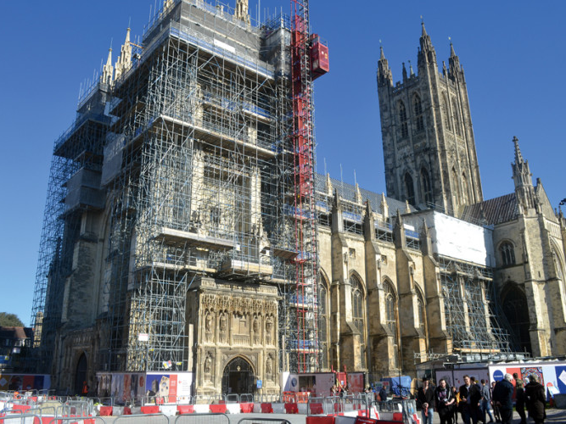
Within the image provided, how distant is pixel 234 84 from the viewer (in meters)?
35.4

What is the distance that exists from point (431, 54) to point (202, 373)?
5453 cm

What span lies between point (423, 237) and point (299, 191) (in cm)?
1547

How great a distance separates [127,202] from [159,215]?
4300mm

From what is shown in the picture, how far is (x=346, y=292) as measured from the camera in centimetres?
3610

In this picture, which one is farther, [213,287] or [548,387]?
[213,287]

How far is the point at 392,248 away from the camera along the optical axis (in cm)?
4260

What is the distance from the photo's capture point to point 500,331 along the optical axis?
46.5 m

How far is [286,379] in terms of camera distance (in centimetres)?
2669

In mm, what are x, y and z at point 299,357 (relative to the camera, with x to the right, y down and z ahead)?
(966, 8751, 31329)

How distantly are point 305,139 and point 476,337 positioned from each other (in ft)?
75.7

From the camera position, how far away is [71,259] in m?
39.0

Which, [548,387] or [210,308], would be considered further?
[210,308]

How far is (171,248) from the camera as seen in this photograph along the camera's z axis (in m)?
27.5

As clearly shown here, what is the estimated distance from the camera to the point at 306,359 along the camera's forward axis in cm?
3201

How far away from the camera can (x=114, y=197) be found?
1316 inches

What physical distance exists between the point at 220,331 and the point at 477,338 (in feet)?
87.4

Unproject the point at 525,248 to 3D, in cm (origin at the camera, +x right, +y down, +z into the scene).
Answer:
(2213, 337, 4781)

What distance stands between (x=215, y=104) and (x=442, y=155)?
37419mm

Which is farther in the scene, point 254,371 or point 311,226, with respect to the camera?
point 311,226

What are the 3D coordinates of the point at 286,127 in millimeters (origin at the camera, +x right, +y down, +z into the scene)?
(235, -5928, 36569)

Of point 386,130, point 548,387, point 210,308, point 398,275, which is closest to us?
point 548,387

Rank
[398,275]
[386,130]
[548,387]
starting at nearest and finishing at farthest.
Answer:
[548,387]
[398,275]
[386,130]
